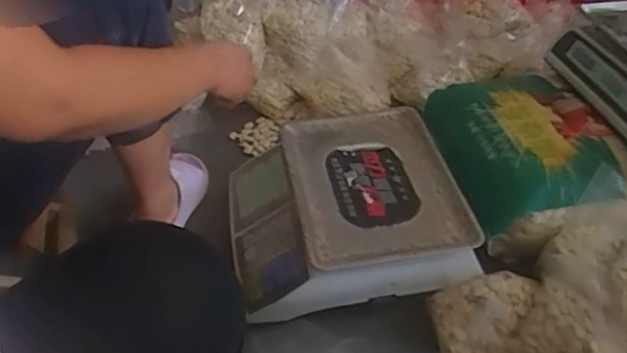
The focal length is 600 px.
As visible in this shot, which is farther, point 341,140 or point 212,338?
point 341,140

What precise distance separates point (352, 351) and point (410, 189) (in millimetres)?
331

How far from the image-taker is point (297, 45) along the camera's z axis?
1.145 m

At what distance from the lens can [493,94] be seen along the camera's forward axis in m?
1.010

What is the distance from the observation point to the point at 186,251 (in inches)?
16.02

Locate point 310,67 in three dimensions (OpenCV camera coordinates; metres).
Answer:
(-0.006, -0.216, 1.176)

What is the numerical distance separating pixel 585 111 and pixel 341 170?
0.407 meters

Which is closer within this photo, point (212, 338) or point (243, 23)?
point (212, 338)

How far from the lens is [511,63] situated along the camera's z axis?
1.209 m

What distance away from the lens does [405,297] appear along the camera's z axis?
0.856 metres

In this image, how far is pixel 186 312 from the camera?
40.6cm

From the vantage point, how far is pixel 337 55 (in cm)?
117.2

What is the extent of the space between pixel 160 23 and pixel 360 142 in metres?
0.390

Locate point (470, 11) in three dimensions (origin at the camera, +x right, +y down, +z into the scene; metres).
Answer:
(0.344, -0.362, 1.308)

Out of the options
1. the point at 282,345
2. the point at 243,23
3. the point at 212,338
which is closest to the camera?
the point at 212,338

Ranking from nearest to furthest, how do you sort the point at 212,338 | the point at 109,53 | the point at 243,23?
the point at 212,338
the point at 109,53
the point at 243,23

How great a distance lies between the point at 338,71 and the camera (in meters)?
1.184

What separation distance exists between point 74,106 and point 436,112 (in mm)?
721

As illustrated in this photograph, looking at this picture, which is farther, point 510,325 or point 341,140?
point 341,140

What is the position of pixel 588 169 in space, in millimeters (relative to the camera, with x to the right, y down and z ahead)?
(404, -10, 875)

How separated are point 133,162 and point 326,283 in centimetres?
33.2

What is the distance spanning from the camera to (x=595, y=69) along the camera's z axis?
0.971m

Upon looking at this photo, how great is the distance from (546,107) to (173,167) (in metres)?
0.629
